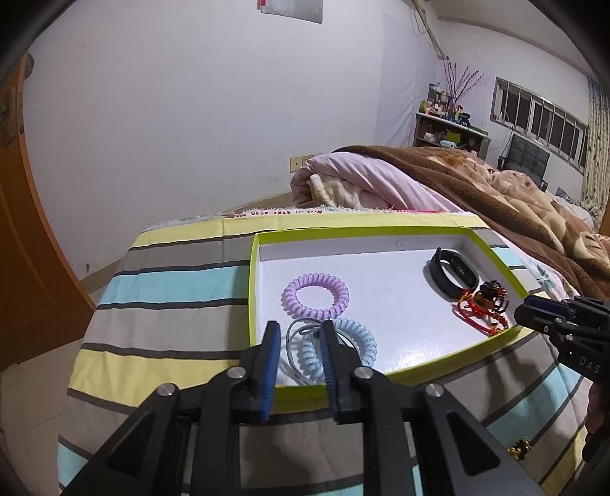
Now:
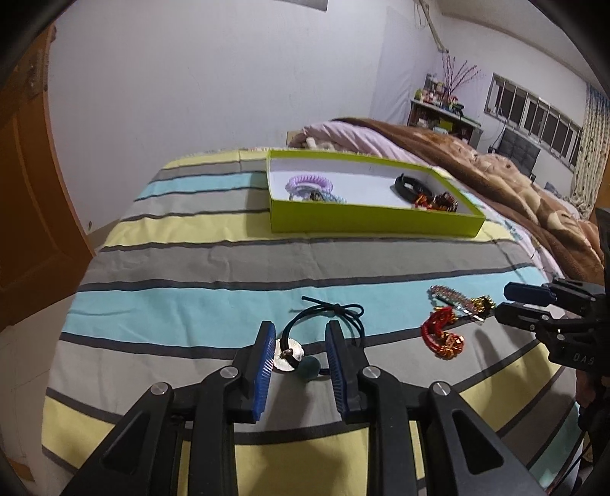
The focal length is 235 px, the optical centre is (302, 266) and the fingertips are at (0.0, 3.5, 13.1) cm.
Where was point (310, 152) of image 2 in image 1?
[315, 221]
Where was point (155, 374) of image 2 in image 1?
out of view
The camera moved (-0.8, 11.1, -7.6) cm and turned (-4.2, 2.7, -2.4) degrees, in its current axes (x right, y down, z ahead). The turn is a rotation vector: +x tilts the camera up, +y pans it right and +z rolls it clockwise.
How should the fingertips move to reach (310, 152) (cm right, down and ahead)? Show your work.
Match in image 1: (315, 221)
Lens distortion: too large to triangulate
Depth ≈ 31.0 cm
Right of the camera ≈ 1.1 cm
Down from the camera ≈ -16.5 cm
From the fingertips = (right, down, depth) - fingertips = (1.1, -16.5, 31.0) - (0.0, 3.5, 13.1) = (1.1, -20.0, 17.9) cm
Would closing now pinch that exact spot? no
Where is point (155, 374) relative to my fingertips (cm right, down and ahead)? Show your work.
Match in image 1: out of view, so can't triangulate
Depth ≈ 11.2 cm
Right of the camera ≈ -9.1 cm
Down from the camera ≈ 6.6 cm
From the fingertips = (right, down, depth) - fingertips = (-9.1, 6.6, 11.2) - (0.0, 3.5, 13.1) = (-9.1, 3.1, -1.9) cm
Would closing now pinch that exact spot? no
